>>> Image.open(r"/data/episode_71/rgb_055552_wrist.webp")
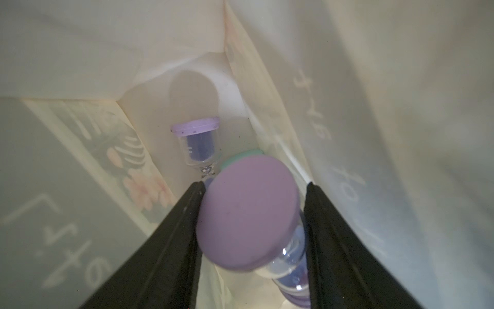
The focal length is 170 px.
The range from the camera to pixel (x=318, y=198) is 3 inches.
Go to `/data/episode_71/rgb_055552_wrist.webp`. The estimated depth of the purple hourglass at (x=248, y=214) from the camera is 3 inches.
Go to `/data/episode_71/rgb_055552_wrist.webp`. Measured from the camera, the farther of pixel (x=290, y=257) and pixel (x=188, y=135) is pixel (x=188, y=135).
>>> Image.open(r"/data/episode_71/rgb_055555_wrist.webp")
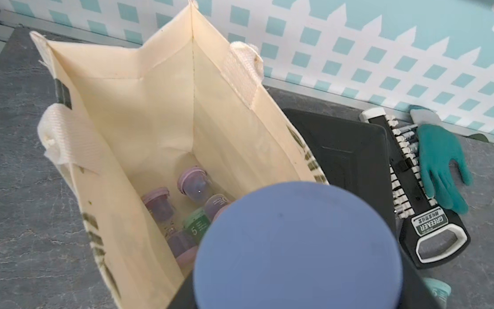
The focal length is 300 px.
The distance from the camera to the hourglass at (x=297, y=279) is 3 inches.
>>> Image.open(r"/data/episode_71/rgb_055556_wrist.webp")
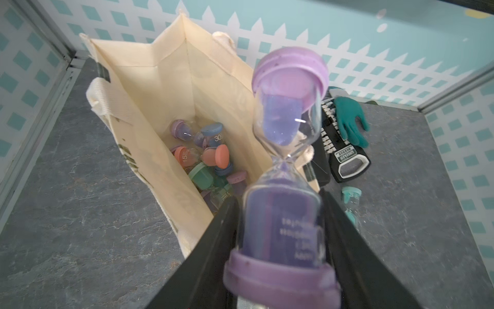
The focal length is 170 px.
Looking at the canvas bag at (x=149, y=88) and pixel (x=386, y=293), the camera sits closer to pixel (x=386, y=293).
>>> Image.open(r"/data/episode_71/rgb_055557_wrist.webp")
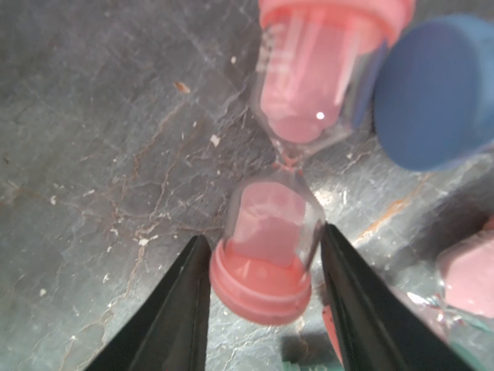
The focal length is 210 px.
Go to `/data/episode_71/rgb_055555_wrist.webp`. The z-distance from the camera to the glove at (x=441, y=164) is 21 inches.
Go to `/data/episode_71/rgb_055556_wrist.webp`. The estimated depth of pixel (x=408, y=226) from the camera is 18 inches.
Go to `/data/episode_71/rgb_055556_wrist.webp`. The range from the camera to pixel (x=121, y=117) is 6 inches.
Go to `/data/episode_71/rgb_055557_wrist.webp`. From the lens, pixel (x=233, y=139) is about 4 inches away.
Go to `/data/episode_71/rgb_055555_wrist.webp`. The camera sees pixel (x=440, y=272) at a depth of 19 inches.
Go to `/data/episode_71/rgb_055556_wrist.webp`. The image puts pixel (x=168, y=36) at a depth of 8 inches.
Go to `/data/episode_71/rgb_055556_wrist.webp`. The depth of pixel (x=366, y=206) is 18 inches.
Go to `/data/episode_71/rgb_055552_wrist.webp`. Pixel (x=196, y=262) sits 3 inches from the camera.
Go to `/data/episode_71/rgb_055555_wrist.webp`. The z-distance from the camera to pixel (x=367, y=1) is 18 inches.
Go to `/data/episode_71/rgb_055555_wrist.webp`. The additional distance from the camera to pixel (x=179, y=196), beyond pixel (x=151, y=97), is 4 inches.
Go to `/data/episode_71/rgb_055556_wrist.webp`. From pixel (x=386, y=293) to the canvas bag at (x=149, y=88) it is 11 inches.
